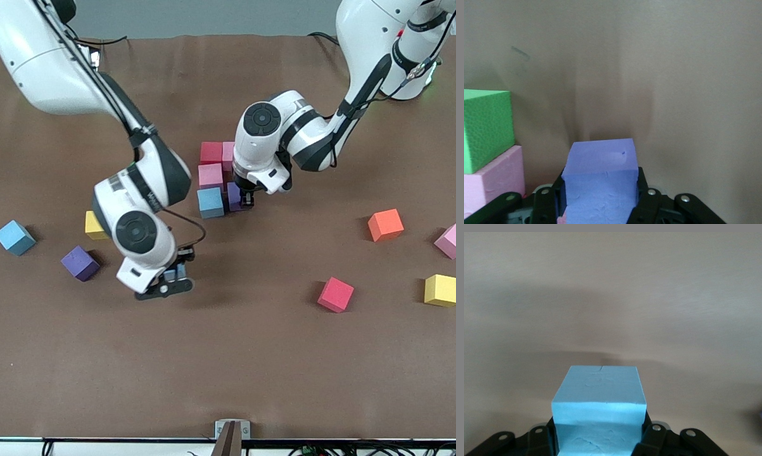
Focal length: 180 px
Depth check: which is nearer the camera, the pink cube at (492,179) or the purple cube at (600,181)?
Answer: The purple cube
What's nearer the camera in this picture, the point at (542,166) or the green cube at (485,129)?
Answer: The green cube at (485,129)
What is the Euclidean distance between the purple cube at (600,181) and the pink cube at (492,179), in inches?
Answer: 3.9in
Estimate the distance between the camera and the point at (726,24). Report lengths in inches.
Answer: 6.3in
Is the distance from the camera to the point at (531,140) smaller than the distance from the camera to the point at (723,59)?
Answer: No
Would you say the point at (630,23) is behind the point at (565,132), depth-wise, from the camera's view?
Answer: No
